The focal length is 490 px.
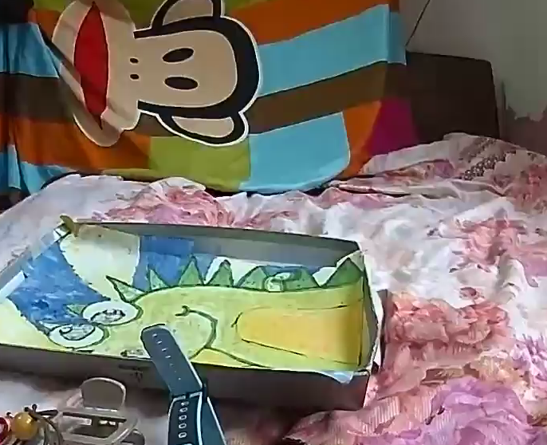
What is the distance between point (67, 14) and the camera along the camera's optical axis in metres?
1.57

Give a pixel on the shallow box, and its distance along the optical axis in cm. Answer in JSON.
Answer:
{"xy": [315, 385], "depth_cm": 30.7}

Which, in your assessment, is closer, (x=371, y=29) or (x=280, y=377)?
(x=280, y=377)

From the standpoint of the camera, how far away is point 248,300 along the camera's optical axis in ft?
1.54

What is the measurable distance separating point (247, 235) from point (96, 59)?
4.223 feet

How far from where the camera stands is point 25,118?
4.687ft

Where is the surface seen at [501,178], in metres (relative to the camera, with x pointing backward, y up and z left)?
(-1.347, 0.168, -0.678)

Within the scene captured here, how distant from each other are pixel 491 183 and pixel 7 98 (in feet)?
5.00

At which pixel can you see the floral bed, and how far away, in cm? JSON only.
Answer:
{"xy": [514, 313], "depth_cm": 41.0}

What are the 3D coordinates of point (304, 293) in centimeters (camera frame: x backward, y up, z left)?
(-47.6, -6.8, -3.0)

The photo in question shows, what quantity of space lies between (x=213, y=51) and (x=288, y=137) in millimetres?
454

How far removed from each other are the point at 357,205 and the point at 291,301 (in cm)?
62.6

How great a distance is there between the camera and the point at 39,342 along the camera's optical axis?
0.38 m

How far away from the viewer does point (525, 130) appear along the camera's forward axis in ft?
5.72

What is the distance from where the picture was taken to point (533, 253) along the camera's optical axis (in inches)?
28.81

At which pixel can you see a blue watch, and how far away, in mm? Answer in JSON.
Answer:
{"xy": [184, 433], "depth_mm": 248}

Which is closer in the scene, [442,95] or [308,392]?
[308,392]

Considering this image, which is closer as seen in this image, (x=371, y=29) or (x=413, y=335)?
(x=413, y=335)

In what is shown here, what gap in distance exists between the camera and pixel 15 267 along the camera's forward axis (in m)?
0.46

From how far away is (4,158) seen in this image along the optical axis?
1.42 m
